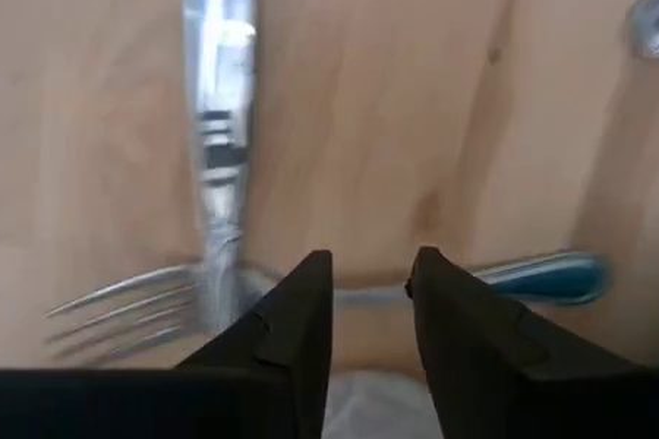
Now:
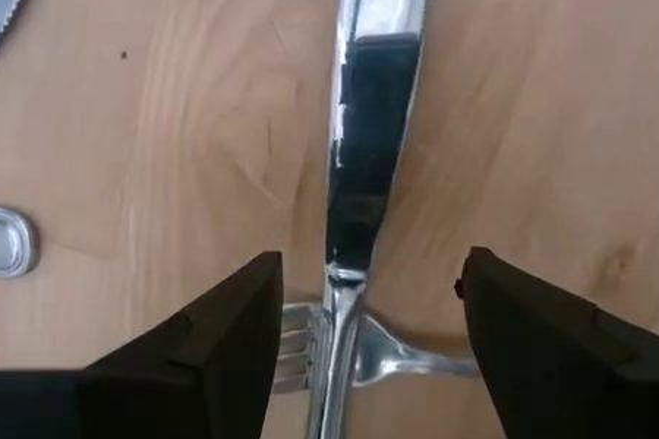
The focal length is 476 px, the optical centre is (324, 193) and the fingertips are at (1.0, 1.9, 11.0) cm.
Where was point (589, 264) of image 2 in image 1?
[411, 207]
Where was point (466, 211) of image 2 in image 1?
[312, 175]
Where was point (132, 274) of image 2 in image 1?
[52, 254]
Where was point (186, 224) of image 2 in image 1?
[90, 206]
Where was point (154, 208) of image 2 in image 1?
[62, 197]
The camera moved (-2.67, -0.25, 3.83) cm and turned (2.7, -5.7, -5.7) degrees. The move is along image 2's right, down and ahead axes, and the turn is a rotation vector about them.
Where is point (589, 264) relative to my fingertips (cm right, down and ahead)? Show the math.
Same point in image 1: (411, 207)
Lens distortion: small
Without the rotation = (411, 207) rotated by (-2.7, 5.7, 5.7) degrees = (458, 241)
Disparity in x = 458 - 589 = -131 px
Pixels from centre = 458 - 324 = 134 px
Depth = (focal length × move right - pixels from centre × move ahead) / disparity = (476 × (-2.67) - 134 × 3.83) / (-131) = (-1270.92 - 513.22) / (-131) = -1784.14 / (-131) = 13.6 cm
Right of the camera = (x - centre x) × depth / focal length = (589 - 324) × 13.6 / 476 = 7.6 cm
Down from the camera = (y - centre y) × depth / focal length = (264 - 193) × 13.6 / 476 = 2.0 cm
From the fingertips = (right, down, depth) - fingertips = (7.6, 2.0, 13.6) - (1.0, 1.9, 11.0) = (6.6, 0.1, 2.6) cm
Between the fingers? no
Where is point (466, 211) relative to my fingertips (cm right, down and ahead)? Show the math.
Same point in image 1: (312, 175)
Lens distortion: small
Without the rotation = (312, 175) rotated by (-2.7, 5.7, 5.7) degrees = (360, 199)
Disparity in x = 360 - 466 = -106 px
Pixels from centre = 360 - 324 = 36 px
Depth = (focal length × move right - pixels from centre × move ahead) / disparity = (476 × (-2.67) - 36 × 3.83) / (-106) = (-1270.92 - 137.88) / (-106) = -1408.8 / (-106) = 13.3 cm
Right of the camera = (x - centre x) × depth / focal length = (466 - 324) × 13.3 / 476 = 4.0 cm
Down from the camera = (y - centre y) × depth / focal length = (211 - 193) × 13.3 / 476 = 0.5 cm
From the fingertips = (right, down, depth) - fingertips = (4.0, 0.5, 13.3) - (1.0, 1.9, 11.0) = (3.0, -1.4, 2.3) cm
Between the fingers? no
